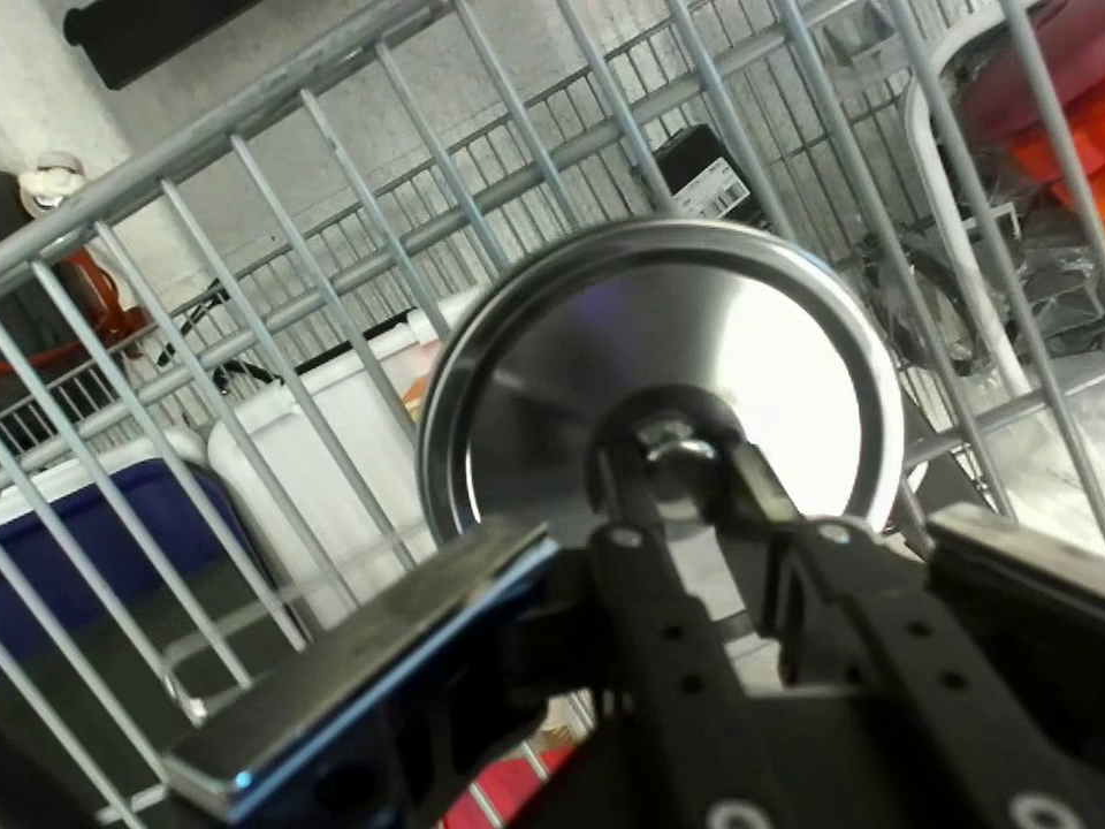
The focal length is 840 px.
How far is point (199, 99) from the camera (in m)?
0.887
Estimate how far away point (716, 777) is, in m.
0.075
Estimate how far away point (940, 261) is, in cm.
62.6
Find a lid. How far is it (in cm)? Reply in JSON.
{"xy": [670, 309], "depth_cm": 18.3}
